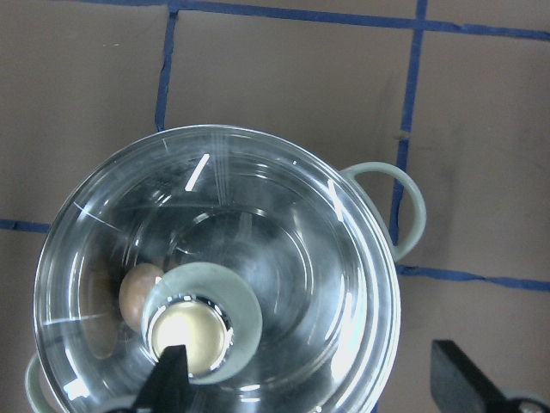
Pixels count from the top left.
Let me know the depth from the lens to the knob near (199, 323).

19.8cm

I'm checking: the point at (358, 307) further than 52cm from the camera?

No

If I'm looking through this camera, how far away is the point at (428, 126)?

38.1cm

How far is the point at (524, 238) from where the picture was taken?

37.6cm

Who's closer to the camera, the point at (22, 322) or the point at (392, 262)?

The point at (392, 262)

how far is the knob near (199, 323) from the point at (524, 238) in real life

32.6cm

